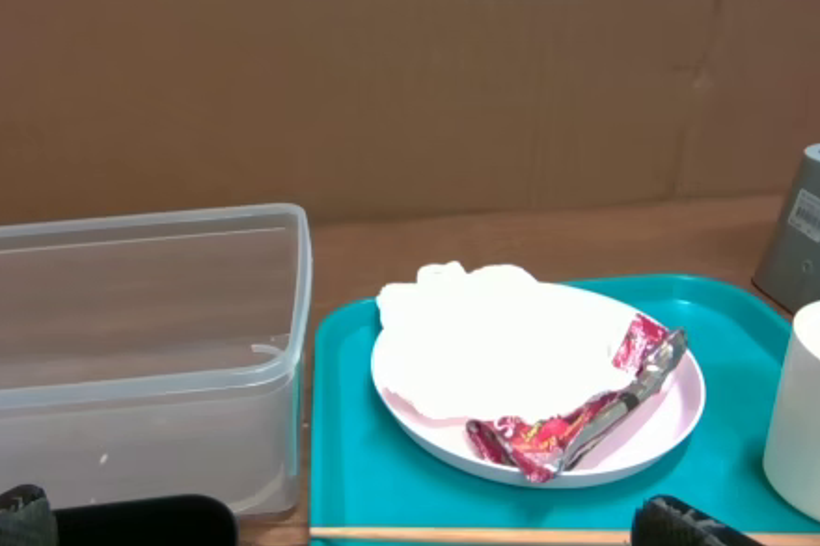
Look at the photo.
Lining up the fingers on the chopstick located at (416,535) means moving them 3.2 centimetres right and 14.1 centimetres down.
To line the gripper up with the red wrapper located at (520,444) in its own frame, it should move 8.6 centimetres right and 12.0 centimetres down.
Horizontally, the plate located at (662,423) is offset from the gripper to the right.
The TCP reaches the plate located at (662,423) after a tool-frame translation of 17.3 centimetres right, 13.0 centimetres down and 19.6 centimetres forward.
